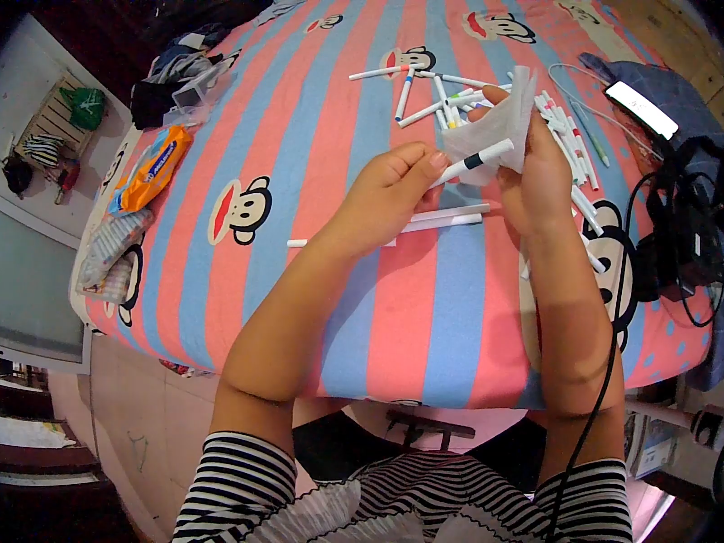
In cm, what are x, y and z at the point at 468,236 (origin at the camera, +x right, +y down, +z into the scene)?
(11.4, -3.8, 28.4)

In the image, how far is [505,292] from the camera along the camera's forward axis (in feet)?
0.864

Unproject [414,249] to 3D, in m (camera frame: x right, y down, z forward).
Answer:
(0.056, -0.024, 0.294)

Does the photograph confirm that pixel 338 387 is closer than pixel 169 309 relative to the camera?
Yes

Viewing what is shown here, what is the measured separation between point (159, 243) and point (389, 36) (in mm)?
608

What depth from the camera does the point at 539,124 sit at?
0.161m

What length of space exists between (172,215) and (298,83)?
13.06 inches

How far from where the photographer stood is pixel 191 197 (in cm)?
39.2

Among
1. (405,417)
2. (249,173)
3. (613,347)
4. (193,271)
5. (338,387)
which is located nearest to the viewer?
(613,347)

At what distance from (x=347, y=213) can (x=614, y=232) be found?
320 millimetres

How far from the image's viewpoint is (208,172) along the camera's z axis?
1.323 ft

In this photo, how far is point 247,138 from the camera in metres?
0.410

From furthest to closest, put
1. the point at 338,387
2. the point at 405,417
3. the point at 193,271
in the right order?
the point at 405,417 → the point at 193,271 → the point at 338,387

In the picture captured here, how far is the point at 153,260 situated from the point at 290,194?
0.273 m

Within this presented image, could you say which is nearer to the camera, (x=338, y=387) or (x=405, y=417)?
(x=338, y=387)

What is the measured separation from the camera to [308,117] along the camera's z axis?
0.395 metres

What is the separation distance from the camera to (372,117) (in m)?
0.366

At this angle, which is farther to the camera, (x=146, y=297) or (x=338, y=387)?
(x=146, y=297)

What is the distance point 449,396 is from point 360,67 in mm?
535

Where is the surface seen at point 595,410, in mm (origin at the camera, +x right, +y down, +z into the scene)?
(207, 123, 158)

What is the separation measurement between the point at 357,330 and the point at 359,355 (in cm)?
2.7

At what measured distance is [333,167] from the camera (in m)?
0.356

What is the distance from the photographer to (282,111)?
412mm
